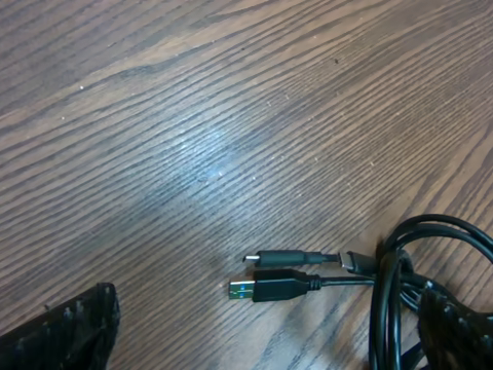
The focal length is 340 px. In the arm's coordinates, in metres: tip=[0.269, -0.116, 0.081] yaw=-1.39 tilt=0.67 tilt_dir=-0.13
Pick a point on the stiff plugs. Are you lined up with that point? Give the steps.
Stiff plugs: at (278, 286)
Where the gripper would land if lowered straight down: (237, 278)
Error right in the image ~ 0.021 m
Error up in the image ~ -0.004 m
Image right, in the arm's axes = (cos(yaw), sin(yaw)) = (cos(-1.39), sin(-1.39)) = (0.180, -0.984)
Image up, in the arm's axes = (-sin(yaw), cos(yaw)) = (0.984, 0.180)
Move = error right * image right + error up * image up = 0.021 * (0.180, -0.984) + (-0.004) * (0.984, 0.180) = (0.000, -0.021) m
Target = tip + move = (0.269, -0.116) + (0.000, -0.021) = (0.269, -0.137) m
Length of the move = sqrt(0.000**2 + (-0.021)**2) = 0.021 m
Lined up (within 0.02 m)? 0.021 >= 0.02, so no
